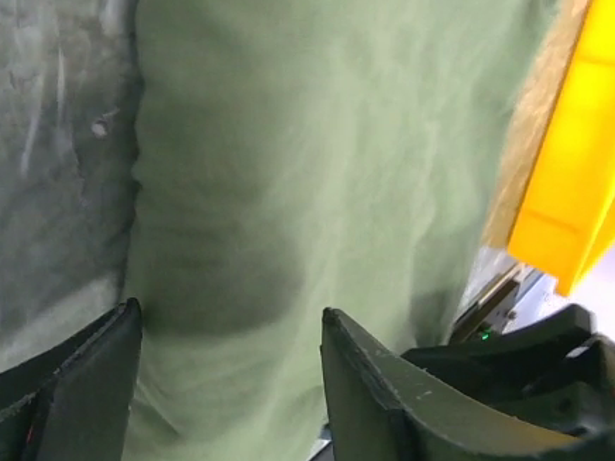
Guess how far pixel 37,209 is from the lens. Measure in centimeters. about 13.4 cm
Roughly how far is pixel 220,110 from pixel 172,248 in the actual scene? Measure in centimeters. about 3.9 cm
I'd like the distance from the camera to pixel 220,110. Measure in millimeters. about 126 mm
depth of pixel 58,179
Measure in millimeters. about 135 mm
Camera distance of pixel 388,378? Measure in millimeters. about 96 mm
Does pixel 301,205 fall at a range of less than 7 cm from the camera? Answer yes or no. no
